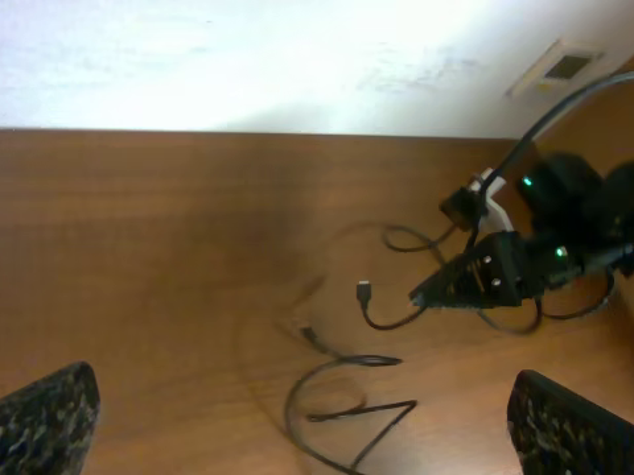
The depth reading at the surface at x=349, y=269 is 67 cm.
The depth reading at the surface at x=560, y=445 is 8 cm.
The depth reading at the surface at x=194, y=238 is 60 cm.
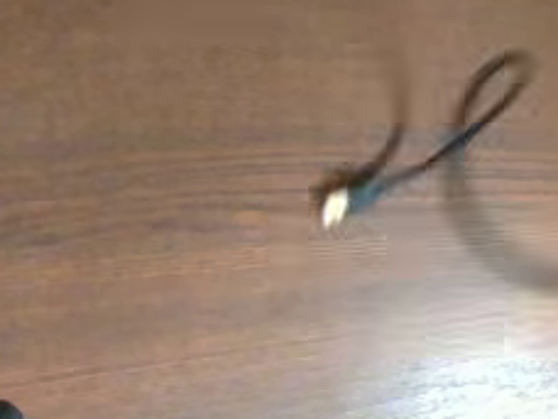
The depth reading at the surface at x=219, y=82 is 42 cm.
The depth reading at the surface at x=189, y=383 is 42 cm.
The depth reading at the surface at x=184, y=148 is 41 cm.
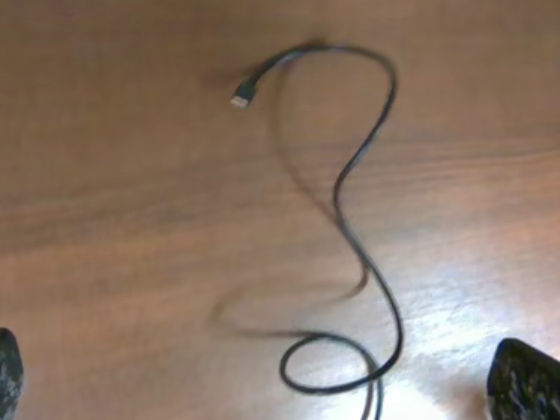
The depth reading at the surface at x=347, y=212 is 47 cm.
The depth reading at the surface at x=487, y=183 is 53 cm.
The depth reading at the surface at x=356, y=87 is 47 cm.
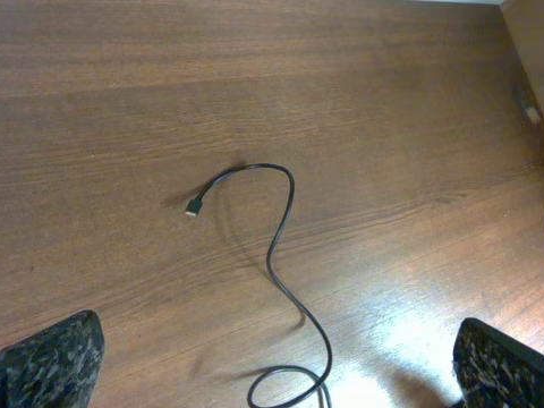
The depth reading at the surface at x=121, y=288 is 43 cm.
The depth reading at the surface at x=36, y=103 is 44 cm.
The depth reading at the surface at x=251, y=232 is 50 cm.
